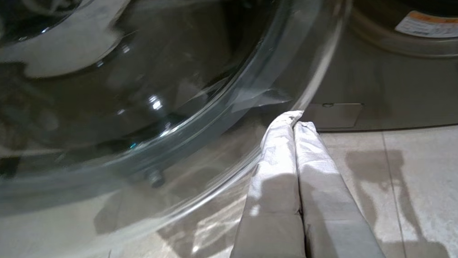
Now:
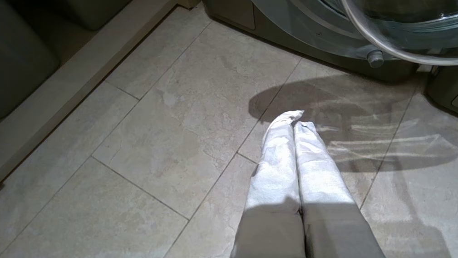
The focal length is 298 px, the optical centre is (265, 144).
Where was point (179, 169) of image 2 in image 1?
out of view
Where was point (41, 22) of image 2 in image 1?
out of view
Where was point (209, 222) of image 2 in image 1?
out of view
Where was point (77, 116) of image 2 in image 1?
out of view
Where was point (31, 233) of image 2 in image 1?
out of view
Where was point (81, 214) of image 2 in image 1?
out of view
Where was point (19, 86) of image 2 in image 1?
out of view
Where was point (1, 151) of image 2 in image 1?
out of view
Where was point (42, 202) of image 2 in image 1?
out of view
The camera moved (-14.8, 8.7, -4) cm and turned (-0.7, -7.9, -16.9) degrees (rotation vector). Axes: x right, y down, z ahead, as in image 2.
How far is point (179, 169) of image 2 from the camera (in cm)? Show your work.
Same point in image 1: out of view, so can't triangulate
Depth ≈ 75.2 cm
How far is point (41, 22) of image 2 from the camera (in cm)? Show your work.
Same point in image 1: out of view, so can't triangulate
Depth ≈ 94.3 cm
